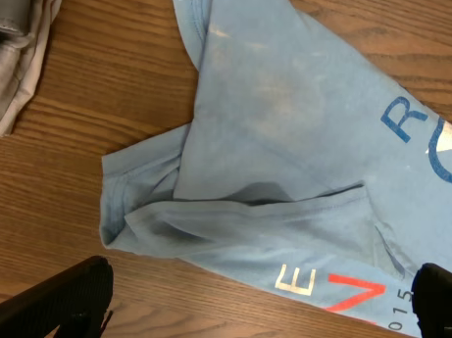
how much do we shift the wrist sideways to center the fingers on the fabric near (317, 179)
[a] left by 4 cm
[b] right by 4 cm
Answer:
b
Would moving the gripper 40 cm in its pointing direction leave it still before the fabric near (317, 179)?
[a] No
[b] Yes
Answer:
a
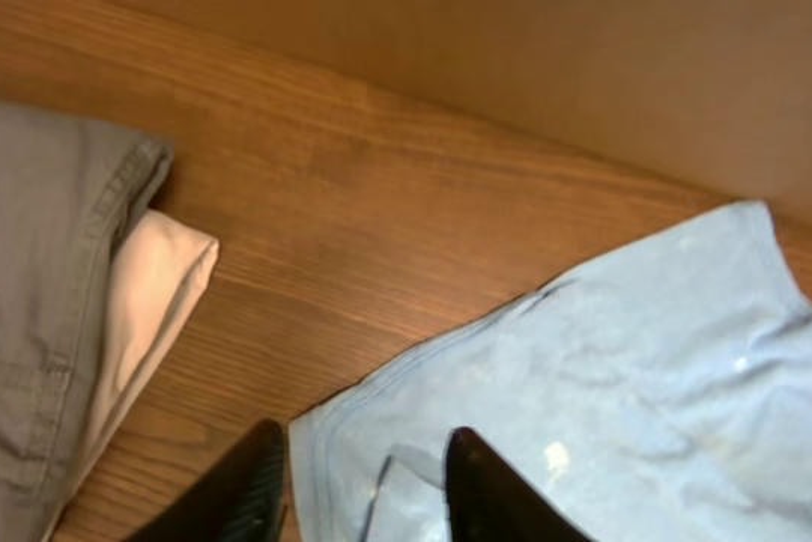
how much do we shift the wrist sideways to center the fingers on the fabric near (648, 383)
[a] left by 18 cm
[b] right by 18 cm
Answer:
b
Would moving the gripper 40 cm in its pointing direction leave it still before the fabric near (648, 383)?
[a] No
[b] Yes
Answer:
a
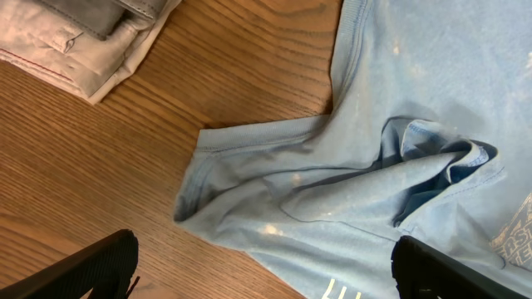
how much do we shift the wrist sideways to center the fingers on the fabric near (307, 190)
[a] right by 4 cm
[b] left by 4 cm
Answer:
a
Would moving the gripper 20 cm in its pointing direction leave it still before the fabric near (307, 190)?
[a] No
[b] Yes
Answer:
a
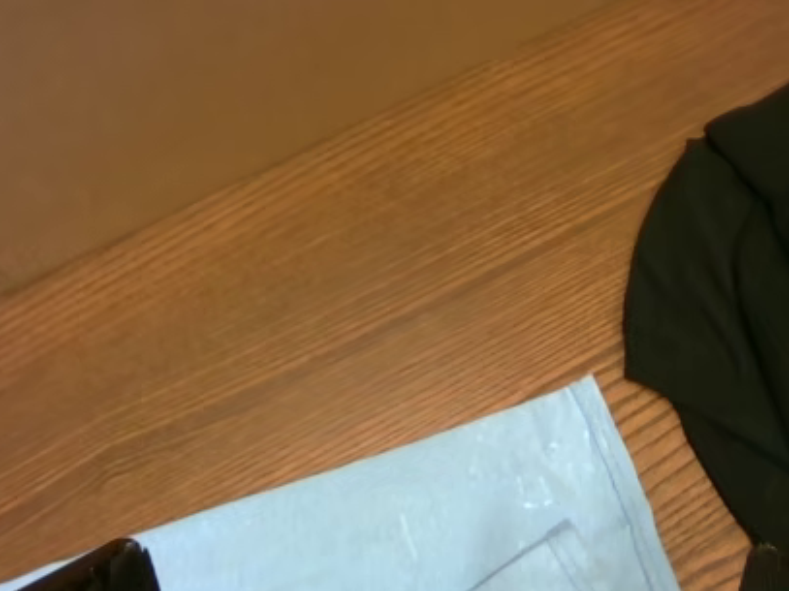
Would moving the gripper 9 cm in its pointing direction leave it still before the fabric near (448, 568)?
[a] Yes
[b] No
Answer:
a
